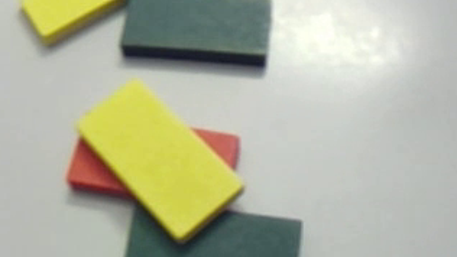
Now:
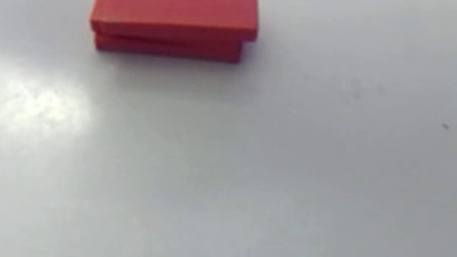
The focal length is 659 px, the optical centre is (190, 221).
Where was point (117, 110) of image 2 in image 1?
out of view
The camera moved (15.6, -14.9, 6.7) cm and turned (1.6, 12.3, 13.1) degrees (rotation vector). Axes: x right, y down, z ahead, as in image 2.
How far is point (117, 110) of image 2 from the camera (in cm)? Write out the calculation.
In image 1: out of view, so can't triangulate
Estimated depth: about 17.6 cm
